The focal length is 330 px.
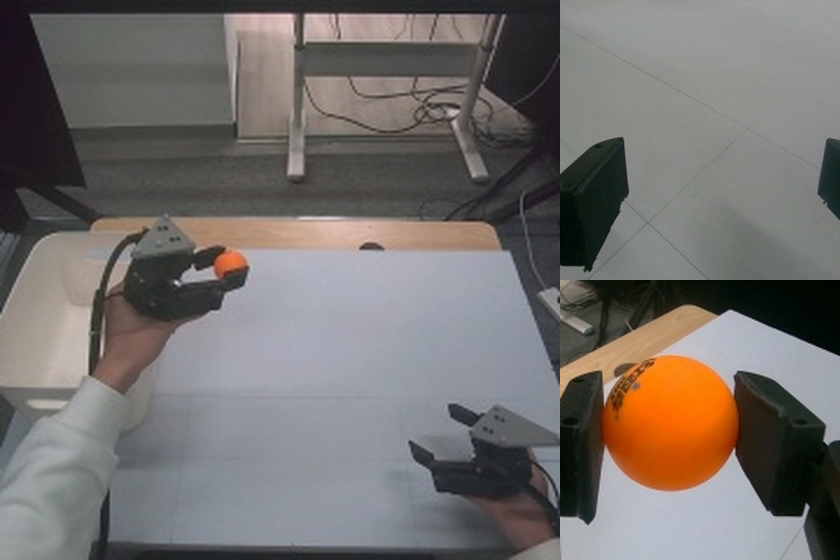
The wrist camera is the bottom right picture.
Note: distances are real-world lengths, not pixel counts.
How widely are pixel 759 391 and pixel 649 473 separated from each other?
42mm

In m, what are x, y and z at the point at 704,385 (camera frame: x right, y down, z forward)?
(0.001, -0.011, 0.105)

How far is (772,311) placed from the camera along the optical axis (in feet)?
4.72

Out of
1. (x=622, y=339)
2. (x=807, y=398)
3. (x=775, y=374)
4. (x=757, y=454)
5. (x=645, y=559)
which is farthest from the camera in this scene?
(x=622, y=339)

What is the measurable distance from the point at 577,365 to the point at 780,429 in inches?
19.03

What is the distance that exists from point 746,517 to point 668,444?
0.26 m

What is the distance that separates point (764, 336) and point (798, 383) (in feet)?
0.41

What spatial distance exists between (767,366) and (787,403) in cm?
45.0

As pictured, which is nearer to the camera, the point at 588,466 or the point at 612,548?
the point at 588,466

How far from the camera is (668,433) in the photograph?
3.86 inches

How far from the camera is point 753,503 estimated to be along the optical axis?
351mm

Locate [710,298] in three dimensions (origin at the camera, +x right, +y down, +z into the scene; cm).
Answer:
(4.5, -58.3, 161.4)

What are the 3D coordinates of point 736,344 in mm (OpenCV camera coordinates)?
(58, -127, 569)

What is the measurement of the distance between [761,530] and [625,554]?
0.438ft

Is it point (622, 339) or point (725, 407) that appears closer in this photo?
point (725, 407)

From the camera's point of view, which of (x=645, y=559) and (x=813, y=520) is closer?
(x=813, y=520)

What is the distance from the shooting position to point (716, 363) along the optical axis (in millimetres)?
521

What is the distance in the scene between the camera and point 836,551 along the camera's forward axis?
3.08 inches

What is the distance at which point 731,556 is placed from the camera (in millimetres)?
306

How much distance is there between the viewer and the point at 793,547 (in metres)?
0.32

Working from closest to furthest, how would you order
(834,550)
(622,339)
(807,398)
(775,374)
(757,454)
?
(834,550)
(757,454)
(807,398)
(775,374)
(622,339)

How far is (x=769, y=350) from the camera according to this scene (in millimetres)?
564

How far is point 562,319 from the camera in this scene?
1819 millimetres
